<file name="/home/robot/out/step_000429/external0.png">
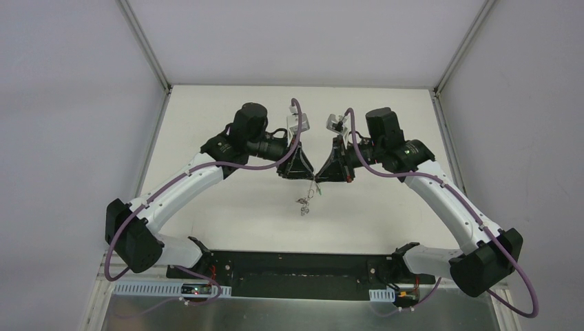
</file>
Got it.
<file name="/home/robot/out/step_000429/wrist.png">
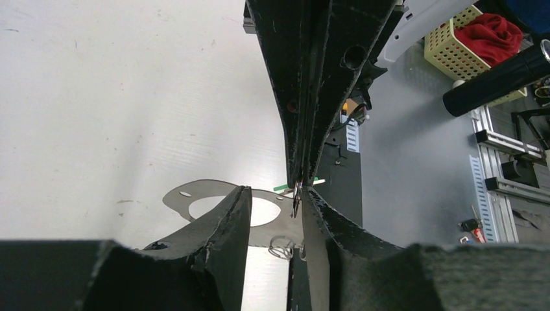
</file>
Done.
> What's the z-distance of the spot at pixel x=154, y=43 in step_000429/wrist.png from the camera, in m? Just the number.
0.433
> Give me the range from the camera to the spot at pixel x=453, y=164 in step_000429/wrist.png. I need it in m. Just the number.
0.640
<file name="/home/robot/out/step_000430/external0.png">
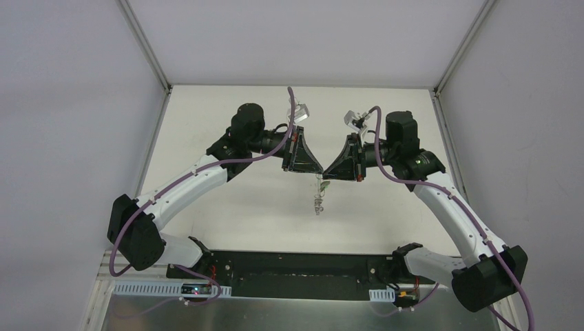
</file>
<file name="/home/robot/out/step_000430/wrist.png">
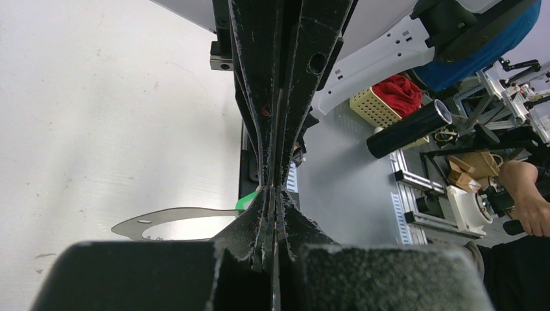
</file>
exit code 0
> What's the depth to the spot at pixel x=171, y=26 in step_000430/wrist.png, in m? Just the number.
0.557
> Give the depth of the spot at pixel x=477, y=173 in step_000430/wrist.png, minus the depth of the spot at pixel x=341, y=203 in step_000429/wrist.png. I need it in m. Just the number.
2.554
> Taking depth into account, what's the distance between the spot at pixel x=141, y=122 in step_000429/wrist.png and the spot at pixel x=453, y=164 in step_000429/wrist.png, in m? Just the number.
0.647
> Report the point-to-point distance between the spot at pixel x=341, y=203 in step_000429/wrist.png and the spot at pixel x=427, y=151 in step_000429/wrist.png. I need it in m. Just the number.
0.276
